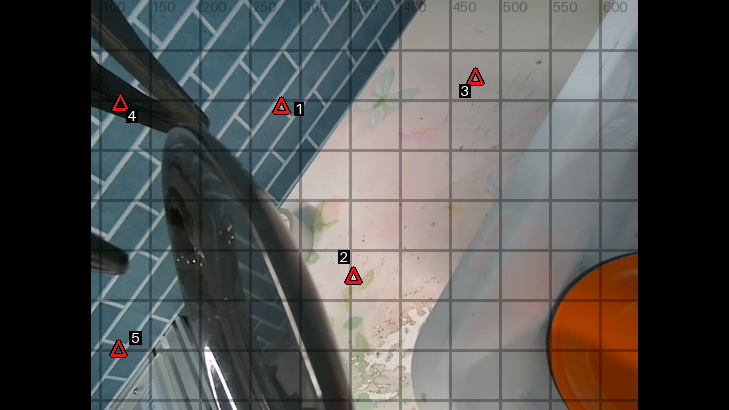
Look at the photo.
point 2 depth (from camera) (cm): 45
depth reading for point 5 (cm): 56
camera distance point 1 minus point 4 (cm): 48
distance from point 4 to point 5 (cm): 60
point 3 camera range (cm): 51
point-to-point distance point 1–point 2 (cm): 32
